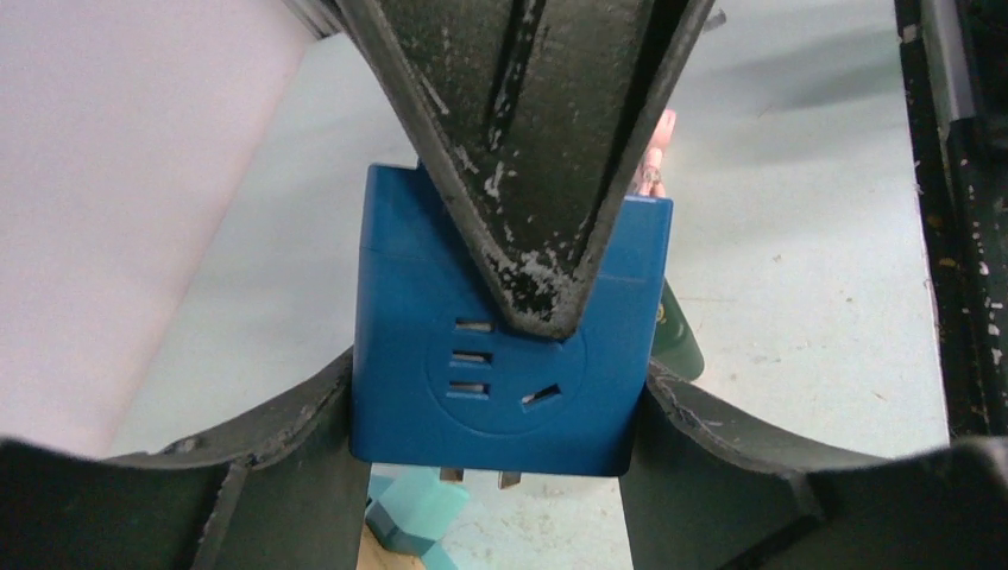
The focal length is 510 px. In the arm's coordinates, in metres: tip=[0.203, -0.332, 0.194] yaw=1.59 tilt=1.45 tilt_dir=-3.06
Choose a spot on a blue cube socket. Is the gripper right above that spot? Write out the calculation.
Blue cube socket: at (480, 397)
Where the gripper would land: (650, 467)
Error right in the picture: about 0.015 m (measured in the arm's xy plane; from this camera angle, the point appears left of the landing spot)
Error up in the picture: about -0.029 m (measured in the arm's xy plane; from this camera angle, the point appears above the landing spot)
Picture right, in the arm's axes = (cos(yaw), sin(yaw)) = (cos(1.59), sin(1.59)) = (-0.019, 1.000)
Picture up, in the arm's axes = (-sin(yaw), cos(yaw)) = (-1.000, -0.019)
Move = error right * picture right + error up * picture up = 0.015 * (-0.019, 1.000) + (-0.029) * (-1.000, -0.019) = (0.029, 0.016) m
New position = tip + move = (0.203, -0.332) + (0.029, 0.016) = (0.232, -0.316) m
Length of the move = sqrt(0.029^2 + 0.016^2) = 0.033 m
Lined up (within 0.02 m)? 0.033 >= 0.02, so no
